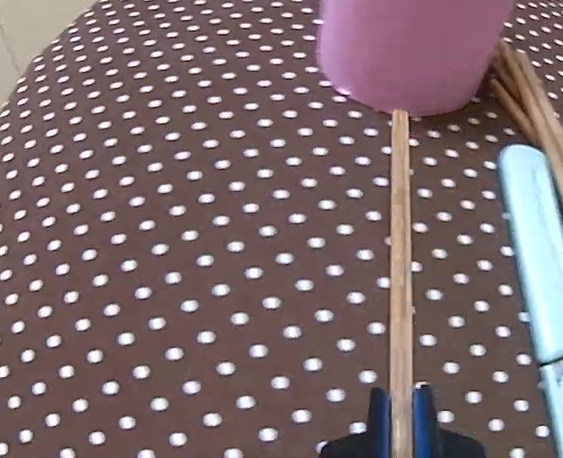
Operator: How much distance separates the camera from pixel [399, 242] (cm)?
Robot: 13.4 cm
Operator: What distance is pixel [259, 249] from the camera at (cm)?
Robot: 15.2 cm
Operator: For this image, determine the depth of pixel [365, 10]. Use cm.
Robot: 15.9 cm
Operator: Quick one: how much further out is pixel [199, 22] than pixel [438, 272] (cm)?
Robot: 7.7 cm
Operator: Along the viewing direction, how far away is pixel [488, 169] (cm)?
Robot: 17.1 cm
Operator: Could you work out the distance between pixel [259, 249] and pixel [438, 272] (cm)?
Robot: 6.0 cm
Operator: Depth of pixel [153, 425] from the viewer (cm)?
Robot: 12.3 cm
Operator: how far is pixel [488, 169] from pixel [153, 425] in real life
Use cm.
Robot: 15.4 cm
